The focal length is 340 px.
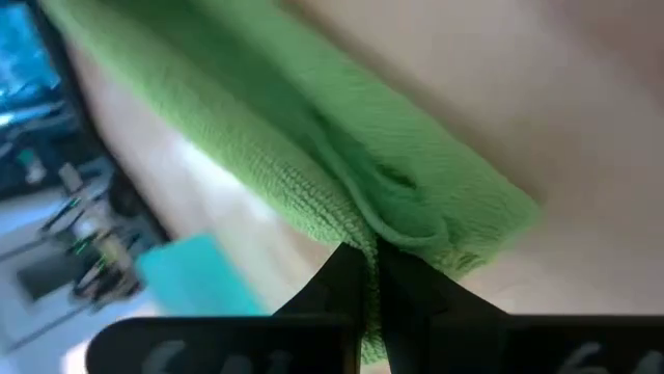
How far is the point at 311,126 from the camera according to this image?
11.4 centimetres

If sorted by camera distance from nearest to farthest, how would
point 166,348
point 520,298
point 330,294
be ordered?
point 166,348 → point 330,294 → point 520,298

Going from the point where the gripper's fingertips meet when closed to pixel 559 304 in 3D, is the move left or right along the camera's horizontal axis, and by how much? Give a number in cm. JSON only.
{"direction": "right", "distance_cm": 4.8}

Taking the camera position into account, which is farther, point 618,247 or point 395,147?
point 395,147

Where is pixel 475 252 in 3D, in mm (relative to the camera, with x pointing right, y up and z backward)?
(38, -17, -90)

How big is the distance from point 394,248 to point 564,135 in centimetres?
4.7

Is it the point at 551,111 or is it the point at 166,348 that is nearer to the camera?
the point at 166,348

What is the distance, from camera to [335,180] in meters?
0.11

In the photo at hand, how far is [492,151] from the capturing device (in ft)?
0.26

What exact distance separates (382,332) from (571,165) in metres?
0.06

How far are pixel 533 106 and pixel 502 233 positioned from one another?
0.107 feet

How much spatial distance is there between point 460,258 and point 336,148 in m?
0.05

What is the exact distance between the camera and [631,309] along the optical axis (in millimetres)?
75

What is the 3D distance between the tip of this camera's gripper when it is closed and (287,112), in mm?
54

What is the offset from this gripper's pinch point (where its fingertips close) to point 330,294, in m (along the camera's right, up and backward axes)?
(-0.011, -0.001, 0.044)

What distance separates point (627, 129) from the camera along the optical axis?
61 mm

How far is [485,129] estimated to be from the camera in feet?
0.26

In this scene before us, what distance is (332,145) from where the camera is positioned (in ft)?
0.36

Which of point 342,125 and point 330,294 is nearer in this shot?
point 330,294

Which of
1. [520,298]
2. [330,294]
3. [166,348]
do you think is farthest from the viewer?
[520,298]

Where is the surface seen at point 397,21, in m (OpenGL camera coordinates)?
(0.015, 0.042, -0.082)

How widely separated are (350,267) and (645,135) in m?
0.06

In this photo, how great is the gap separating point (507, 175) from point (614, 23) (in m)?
0.04

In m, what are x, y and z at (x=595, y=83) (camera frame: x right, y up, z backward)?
(0.047, 0.020, -0.061)

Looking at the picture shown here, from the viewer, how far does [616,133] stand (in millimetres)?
62

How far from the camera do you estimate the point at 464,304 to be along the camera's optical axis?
61 millimetres
